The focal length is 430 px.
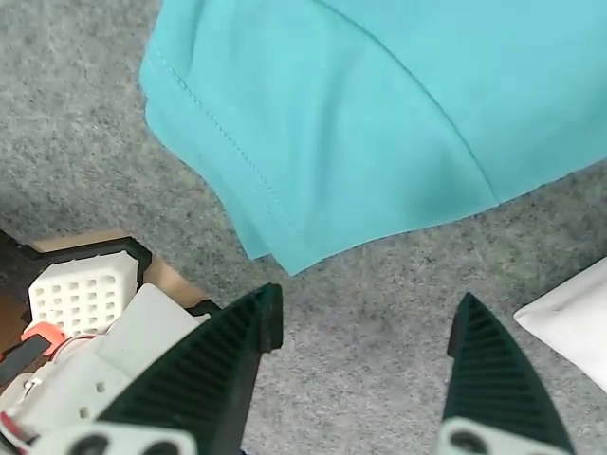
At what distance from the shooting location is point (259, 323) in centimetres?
11.4

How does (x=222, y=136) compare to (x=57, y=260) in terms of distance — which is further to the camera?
(x=57, y=260)

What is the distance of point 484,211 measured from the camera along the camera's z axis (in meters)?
0.189

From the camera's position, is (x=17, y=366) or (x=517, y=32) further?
(x=17, y=366)

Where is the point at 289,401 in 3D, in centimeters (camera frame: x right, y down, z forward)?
(-0.6, 11.2, 27.1)

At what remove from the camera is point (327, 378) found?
0.256m

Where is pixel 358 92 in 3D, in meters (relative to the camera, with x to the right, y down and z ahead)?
(0.023, -0.051, 0.168)

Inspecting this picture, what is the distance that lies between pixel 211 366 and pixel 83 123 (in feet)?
0.465

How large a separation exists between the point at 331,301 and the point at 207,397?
14.3cm

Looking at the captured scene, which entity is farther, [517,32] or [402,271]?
[402,271]

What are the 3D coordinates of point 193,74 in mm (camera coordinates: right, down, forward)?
(-42, -59, 172)

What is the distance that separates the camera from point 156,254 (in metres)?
0.223

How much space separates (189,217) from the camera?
0.684 ft

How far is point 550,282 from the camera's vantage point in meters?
0.204

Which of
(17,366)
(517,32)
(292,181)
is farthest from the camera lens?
(17,366)

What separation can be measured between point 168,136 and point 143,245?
0.209 ft

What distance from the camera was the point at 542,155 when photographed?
0.174 metres

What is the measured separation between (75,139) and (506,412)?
0.194 meters

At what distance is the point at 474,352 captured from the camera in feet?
0.321

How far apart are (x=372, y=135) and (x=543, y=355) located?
15.4cm

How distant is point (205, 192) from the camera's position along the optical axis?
20.1cm

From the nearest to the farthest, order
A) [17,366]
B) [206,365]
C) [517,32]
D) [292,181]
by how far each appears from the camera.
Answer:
[206,365] < [517,32] < [292,181] < [17,366]

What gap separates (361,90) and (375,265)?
0.085 meters
